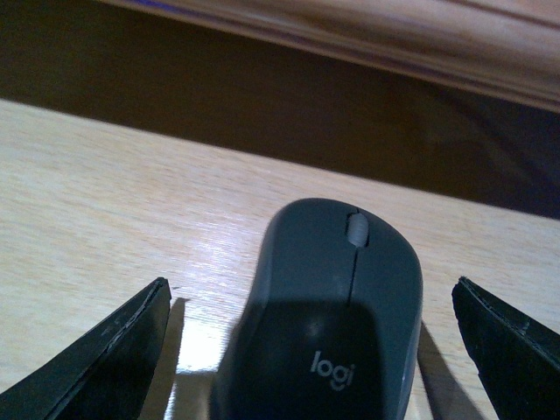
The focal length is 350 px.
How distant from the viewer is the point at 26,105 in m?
0.150

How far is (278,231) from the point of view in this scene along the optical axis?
11.2 cm

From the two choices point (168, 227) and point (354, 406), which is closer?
point (354, 406)

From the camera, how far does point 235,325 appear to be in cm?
12.0

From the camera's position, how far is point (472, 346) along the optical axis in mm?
93

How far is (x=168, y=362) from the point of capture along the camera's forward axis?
11.1 cm

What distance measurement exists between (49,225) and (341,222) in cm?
10.5

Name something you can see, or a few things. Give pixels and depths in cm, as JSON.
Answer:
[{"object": "mouse", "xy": [332, 306], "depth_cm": 9.4}]

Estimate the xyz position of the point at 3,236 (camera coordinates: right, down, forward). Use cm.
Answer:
(-9.8, 0.8, 12.2)

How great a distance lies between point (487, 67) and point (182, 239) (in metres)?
0.113

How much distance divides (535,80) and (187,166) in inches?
4.85

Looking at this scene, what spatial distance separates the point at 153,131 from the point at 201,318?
0.085m

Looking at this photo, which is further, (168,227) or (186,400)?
(168,227)

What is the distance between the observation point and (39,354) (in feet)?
0.349

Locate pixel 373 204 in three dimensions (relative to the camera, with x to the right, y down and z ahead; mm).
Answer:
(41, -4, 155)

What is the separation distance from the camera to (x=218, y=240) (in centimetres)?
13.5

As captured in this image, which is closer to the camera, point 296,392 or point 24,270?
point 296,392

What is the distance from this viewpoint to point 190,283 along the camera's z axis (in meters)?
0.125
